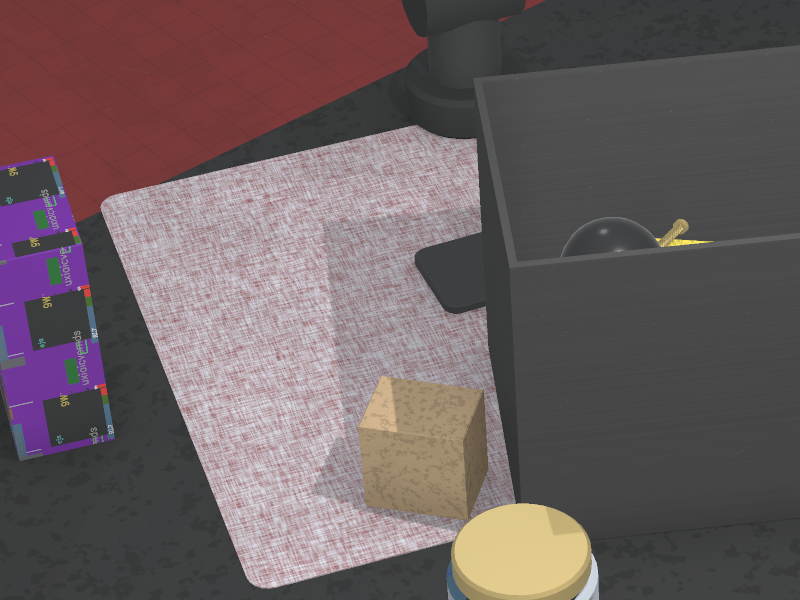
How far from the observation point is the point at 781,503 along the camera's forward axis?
5.730ft

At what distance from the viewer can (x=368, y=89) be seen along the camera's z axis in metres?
2.17

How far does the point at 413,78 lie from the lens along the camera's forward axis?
211.0 centimetres

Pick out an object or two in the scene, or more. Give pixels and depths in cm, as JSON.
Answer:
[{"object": "bolt", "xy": [674, 232], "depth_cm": 179.8}]

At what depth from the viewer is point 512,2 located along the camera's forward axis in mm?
2053

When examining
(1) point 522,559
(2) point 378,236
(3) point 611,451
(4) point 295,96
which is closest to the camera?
(1) point 522,559

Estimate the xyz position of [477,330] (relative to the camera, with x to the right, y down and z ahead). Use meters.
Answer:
(0.053, 0.021, 1.923)

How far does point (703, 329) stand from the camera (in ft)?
5.43

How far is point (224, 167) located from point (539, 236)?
340 millimetres

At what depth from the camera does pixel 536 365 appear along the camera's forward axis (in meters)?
1.66

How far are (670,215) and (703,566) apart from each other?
0.25 metres

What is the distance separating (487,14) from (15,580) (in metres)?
0.57

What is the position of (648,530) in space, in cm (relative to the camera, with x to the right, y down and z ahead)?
(15.6, 14.4, 175.1)

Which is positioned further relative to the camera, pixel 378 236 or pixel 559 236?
pixel 378 236

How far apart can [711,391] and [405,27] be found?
1743 millimetres

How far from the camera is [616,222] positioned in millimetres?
1731

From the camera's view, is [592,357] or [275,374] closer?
[592,357]

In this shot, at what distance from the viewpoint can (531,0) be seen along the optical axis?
340.5 cm
